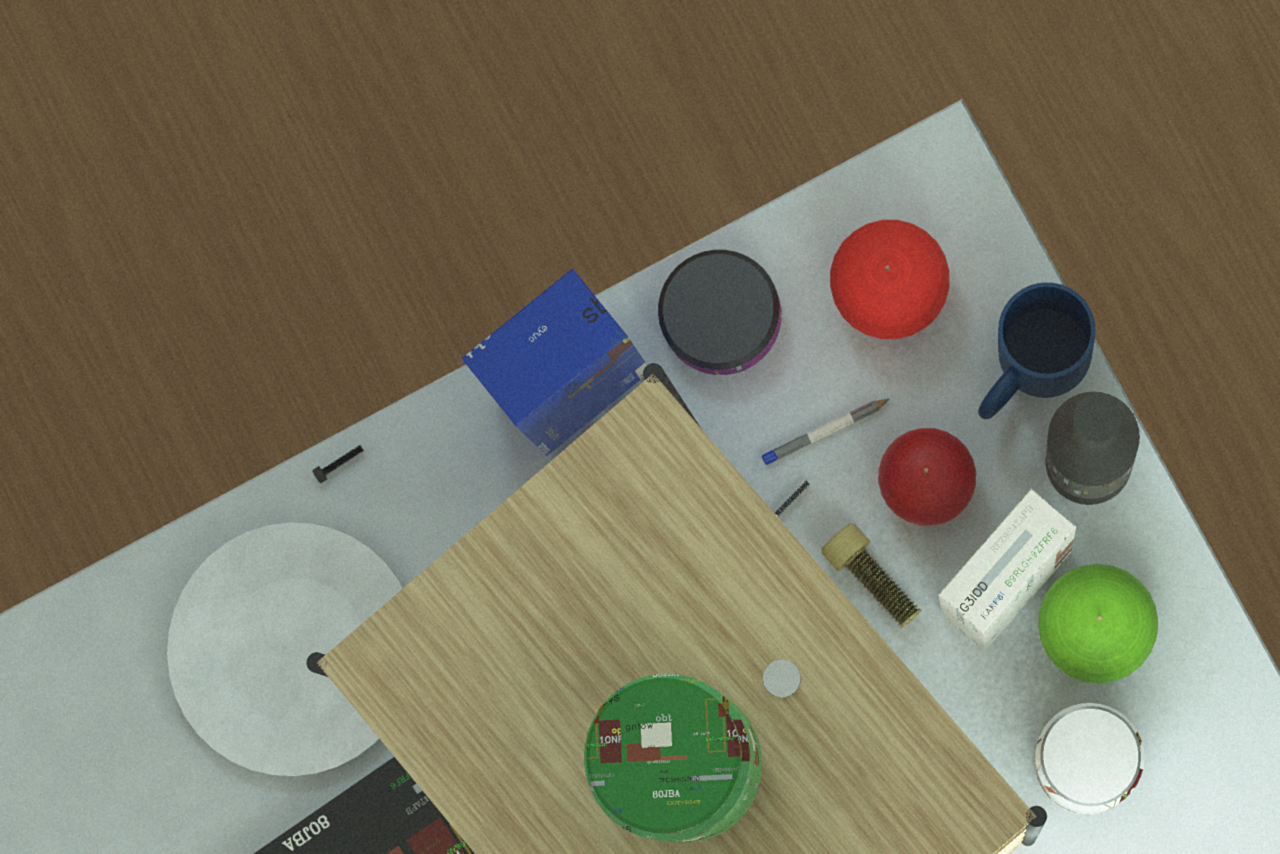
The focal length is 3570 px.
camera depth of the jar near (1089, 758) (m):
2.32
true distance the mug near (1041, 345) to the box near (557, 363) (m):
0.36
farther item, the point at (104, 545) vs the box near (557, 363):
point at (104, 545)
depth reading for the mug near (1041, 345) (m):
2.49
